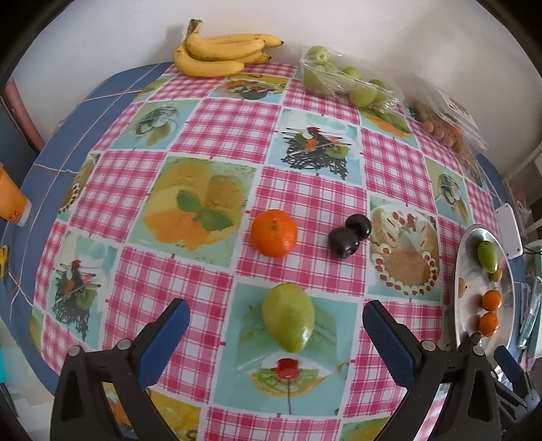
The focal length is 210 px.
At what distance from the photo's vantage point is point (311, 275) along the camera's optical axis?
0.18m

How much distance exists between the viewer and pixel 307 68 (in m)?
0.24

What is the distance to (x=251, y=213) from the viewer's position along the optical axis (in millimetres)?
199

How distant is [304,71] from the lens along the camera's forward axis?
25.5cm

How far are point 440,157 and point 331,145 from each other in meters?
0.23

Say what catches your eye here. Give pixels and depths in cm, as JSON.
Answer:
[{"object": "checked tablecloth", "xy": [217, 129], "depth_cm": 23.7}, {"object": "green pear-shaped fruit", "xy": [289, 317], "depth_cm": 13.6}, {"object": "tangerine", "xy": [273, 232], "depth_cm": 15.9}]

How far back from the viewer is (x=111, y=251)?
0.17 metres

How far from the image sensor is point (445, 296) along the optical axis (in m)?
0.18

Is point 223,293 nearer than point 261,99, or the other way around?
point 223,293

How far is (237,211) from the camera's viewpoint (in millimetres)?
198

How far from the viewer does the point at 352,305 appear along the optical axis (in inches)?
6.92

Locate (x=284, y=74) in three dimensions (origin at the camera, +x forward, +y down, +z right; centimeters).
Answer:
(31.3, -31.9, 1.8)

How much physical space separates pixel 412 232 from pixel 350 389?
0.18 metres

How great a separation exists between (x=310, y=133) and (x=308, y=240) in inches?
5.91

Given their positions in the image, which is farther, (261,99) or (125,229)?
(261,99)

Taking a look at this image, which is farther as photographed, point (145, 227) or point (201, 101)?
point (201, 101)

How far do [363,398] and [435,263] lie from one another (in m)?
0.18

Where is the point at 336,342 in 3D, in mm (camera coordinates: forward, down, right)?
(162, 91, 55)
